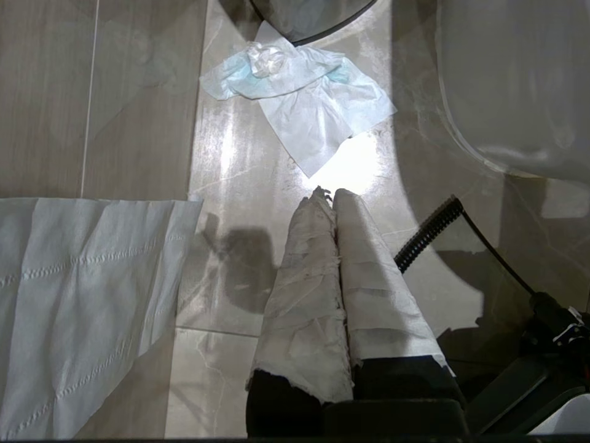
The distance between the lens and pixel (483, 277) is 580 mm.
In this photo, of pixel (51, 160) and pixel (3, 332), the one closer to the camera is pixel (3, 332).
Between pixel (407, 225) and pixel (549, 62), the nearer to the camera turns out to be pixel (549, 62).
The distance separating pixel (493, 182) and pixel (407, 225) is roughly 140 mm.
The real-world distance between pixel (483, 277) and pixel (186, 59) is approximately 516 mm.
The camera is separated from pixel (493, 182) by 581 mm.
